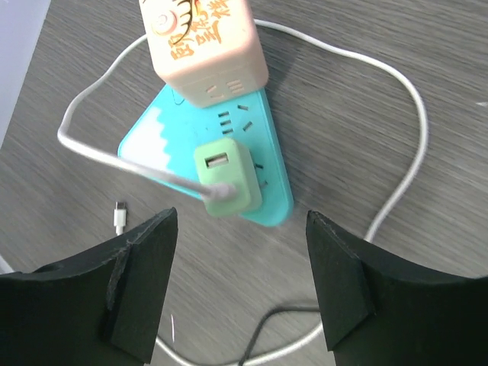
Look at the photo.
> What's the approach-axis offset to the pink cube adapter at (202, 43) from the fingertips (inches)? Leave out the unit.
3
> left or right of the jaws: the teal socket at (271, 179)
right
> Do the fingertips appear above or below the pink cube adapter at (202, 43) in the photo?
below
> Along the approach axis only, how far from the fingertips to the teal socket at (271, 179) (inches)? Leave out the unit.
2
